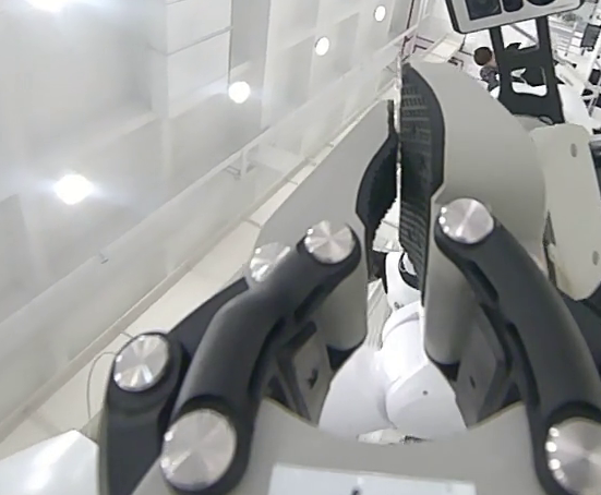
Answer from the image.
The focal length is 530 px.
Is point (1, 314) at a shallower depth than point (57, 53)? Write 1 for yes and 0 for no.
0
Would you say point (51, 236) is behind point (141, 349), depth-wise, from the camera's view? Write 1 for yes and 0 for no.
1
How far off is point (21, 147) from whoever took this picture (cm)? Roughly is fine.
351 centimetres from the camera.
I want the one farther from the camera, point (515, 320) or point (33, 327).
Point (33, 327), I'd say.
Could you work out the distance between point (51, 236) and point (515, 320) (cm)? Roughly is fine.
Straight line: 437 centimetres.
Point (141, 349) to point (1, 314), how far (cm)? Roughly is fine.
Best guess: 446 centimetres.
